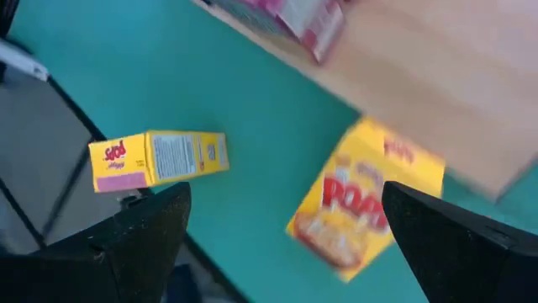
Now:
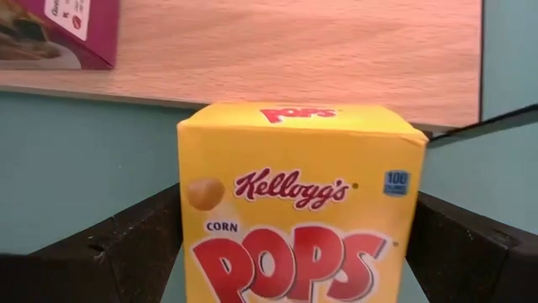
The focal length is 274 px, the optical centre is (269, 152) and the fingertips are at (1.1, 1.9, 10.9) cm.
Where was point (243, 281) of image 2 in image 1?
[337, 196]
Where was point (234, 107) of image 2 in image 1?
[375, 130]
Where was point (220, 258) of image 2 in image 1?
[333, 185]
